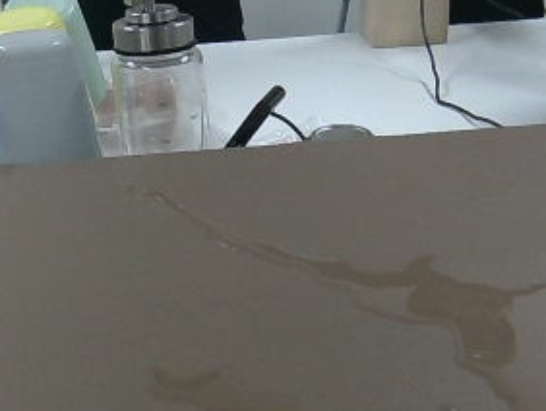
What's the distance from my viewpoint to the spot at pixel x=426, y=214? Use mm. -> Roughly 437 mm.
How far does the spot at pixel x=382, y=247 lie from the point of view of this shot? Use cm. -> That's 40.6 cm.
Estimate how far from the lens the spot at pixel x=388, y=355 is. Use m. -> About 0.326 m.
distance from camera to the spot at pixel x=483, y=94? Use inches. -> About 37.4 in.
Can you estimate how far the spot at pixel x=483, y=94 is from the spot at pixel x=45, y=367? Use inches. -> It comes to 28.1 in.
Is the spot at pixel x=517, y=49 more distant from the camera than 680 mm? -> Yes.
